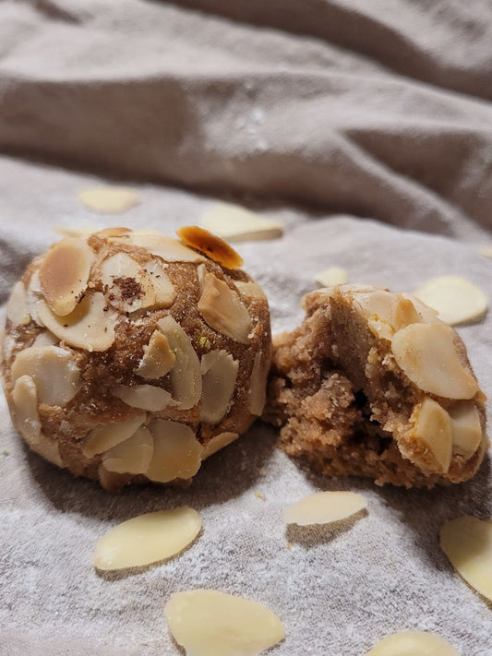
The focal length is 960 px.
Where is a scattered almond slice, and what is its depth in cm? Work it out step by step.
Position in the image: (148, 539)
Edge pixels: (94, 559), (200, 518)
Size in pixels = √((200 − 94)² + (559 − 518)²) = 114 px
True size ≈ 1.8 cm
Distance = focal length × true size / size in pixels = 960 × 1.8 / 114 = 15.2 cm
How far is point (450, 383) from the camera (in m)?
0.147
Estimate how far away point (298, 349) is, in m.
0.167
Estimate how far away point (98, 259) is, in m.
0.155
